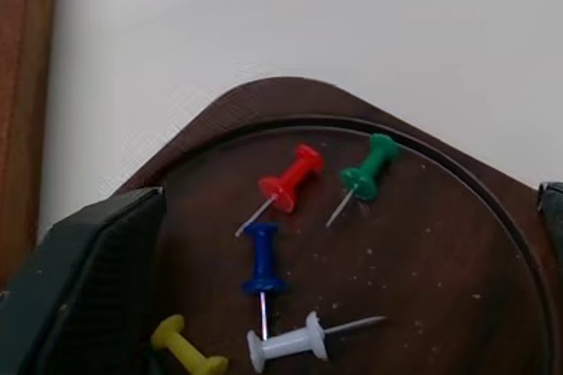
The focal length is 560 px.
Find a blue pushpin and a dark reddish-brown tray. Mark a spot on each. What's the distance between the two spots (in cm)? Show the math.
Blue pushpin: at (264, 283), depth ≈ 10.5 cm
Dark reddish-brown tray: at (448, 257), depth ≈ 10.7 cm
Gap in the image plane ≈ 3.5 cm
Depth gap = 10.7 - 10.5 = 0.2 cm
Total distance = √(gap in the image plane² + depth gap²) = √(3.5² + 0.2²) = 3.5 cm
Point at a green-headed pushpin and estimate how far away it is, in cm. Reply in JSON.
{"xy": [358, 178], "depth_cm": 11.5}
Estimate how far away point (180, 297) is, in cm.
10.7
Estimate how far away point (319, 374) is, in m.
0.10
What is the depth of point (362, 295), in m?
0.10
